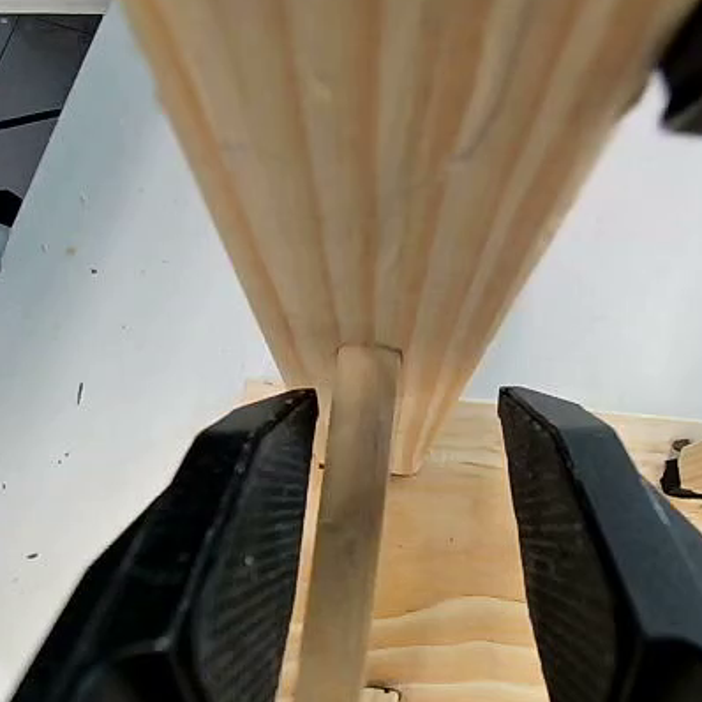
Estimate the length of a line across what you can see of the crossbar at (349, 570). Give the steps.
Physical span ≈ 1.1 cm
Endpoints: (312, 566), (376, 573)
Apparent span = sqrt((376 - 312)^2 + (573 - 566)^2) = 64 px
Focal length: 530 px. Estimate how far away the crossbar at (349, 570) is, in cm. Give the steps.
Depth = focal length * physical span / apparent span = 530 * 1.1 / 64 = 9.1 cm
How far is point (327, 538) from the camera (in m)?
0.092
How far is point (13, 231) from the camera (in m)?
0.235
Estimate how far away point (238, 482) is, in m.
0.066
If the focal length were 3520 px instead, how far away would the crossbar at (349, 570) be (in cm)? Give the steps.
Depth = focal length * physical span / apparent span = 3520 * 1.1 / 64 = 60.5 cm
